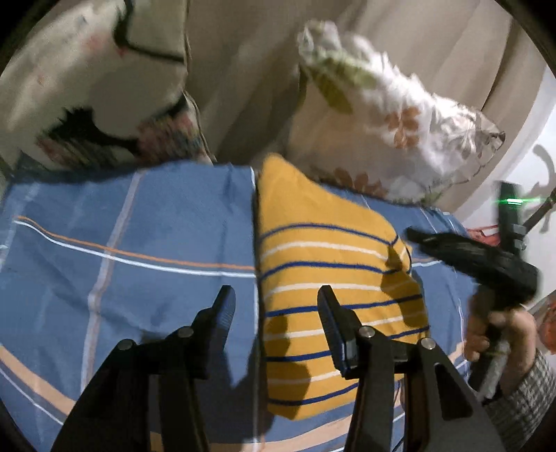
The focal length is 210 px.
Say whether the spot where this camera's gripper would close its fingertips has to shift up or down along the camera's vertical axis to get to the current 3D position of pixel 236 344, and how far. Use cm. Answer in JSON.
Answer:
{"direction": "down", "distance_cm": 7.4}

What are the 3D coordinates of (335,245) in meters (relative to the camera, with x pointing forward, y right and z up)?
(0.213, 0.060, -0.011)

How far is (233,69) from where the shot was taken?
0.225m

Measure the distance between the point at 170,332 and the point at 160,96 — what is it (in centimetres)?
25.4

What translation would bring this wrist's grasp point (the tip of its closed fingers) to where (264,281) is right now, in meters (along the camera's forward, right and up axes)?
(0.083, -0.012, -0.013)

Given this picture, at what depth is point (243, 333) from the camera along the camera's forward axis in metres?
0.197

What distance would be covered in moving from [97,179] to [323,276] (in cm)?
33.7

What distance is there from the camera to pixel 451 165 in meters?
0.316

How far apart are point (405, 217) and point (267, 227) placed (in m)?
0.343

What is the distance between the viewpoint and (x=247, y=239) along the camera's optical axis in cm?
25.9

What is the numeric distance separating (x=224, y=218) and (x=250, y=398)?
213 mm

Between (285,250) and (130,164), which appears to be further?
(130,164)

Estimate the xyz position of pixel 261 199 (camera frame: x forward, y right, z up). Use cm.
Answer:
(26.1, -1.9, 4.3)

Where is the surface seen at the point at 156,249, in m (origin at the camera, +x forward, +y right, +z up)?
(0.218, -0.139, -0.018)

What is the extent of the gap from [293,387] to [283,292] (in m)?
0.087

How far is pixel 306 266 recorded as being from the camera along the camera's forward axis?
0.635ft

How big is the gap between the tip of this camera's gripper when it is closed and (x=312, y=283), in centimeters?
6.4

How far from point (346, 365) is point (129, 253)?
0.242m

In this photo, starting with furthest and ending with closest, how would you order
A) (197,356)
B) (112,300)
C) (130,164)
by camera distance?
(130,164), (112,300), (197,356)

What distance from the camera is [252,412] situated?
0.152 m

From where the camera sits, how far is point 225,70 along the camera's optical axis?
226 millimetres

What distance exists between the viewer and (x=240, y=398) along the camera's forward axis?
0.158 metres

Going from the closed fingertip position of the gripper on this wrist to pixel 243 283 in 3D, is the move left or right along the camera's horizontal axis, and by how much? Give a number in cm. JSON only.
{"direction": "left", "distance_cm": 3.7}

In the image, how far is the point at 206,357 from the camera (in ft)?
0.208

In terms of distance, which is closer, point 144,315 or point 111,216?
point 144,315

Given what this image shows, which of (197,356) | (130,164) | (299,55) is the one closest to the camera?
(197,356)

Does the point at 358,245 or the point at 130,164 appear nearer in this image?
the point at 358,245
